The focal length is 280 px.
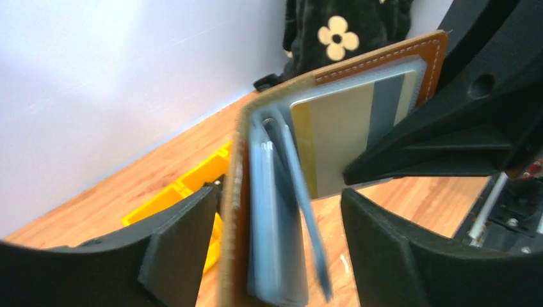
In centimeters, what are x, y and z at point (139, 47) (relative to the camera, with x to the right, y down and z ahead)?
(-32.9, -26.2, 66.0)

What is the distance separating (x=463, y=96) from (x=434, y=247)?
0.231ft

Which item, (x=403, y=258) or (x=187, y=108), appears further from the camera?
(x=187, y=108)

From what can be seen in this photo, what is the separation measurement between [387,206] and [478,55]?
0.49 meters

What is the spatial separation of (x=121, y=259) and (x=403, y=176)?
0.14m

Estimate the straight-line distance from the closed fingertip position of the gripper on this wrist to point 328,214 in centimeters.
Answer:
43.1

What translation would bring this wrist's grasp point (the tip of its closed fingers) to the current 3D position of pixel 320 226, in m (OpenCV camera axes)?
(0.086, 0.118, 0.389)

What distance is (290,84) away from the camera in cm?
10.6

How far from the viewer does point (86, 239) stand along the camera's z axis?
0.59m

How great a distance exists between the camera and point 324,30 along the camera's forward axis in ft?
2.32

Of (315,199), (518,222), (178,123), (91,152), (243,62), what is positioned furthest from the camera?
(243,62)

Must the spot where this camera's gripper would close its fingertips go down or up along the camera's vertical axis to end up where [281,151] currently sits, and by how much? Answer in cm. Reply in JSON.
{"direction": "up", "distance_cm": 2.1}

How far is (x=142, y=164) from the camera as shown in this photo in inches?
29.43

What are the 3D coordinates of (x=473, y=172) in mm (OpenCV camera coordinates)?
(103, 8, 142)

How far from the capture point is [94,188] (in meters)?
0.70

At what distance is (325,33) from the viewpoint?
709mm

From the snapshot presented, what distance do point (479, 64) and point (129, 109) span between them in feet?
2.48

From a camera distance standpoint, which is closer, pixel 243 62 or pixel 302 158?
pixel 302 158

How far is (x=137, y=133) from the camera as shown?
74.3 centimetres

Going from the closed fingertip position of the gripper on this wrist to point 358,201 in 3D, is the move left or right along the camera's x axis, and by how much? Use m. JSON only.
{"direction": "right", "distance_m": 0.036}

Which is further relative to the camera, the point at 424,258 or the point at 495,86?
the point at 495,86

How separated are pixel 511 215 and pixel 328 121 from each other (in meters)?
0.56

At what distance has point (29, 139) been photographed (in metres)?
0.58

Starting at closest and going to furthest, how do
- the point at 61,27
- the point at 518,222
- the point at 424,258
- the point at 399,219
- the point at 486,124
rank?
1. the point at 424,258
2. the point at 399,219
3. the point at 486,124
4. the point at 518,222
5. the point at 61,27

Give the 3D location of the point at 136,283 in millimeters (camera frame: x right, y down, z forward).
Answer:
(-37, 34, 72)

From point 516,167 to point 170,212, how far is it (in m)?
0.16

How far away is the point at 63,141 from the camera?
0.63 metres
